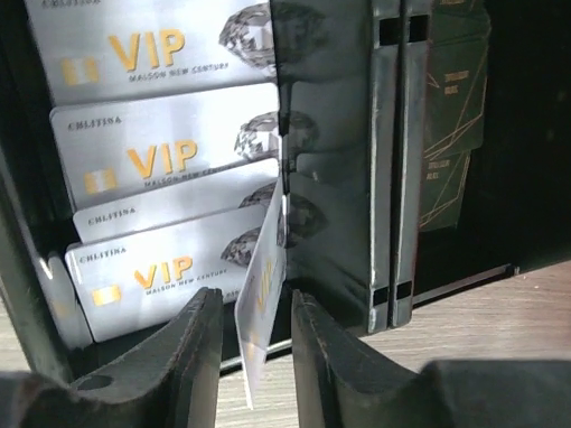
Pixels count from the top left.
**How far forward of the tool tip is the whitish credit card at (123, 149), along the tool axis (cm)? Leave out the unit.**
5.3

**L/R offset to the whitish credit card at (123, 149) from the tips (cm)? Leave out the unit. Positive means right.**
-5.0

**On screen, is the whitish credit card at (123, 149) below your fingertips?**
no

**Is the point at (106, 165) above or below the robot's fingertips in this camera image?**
above

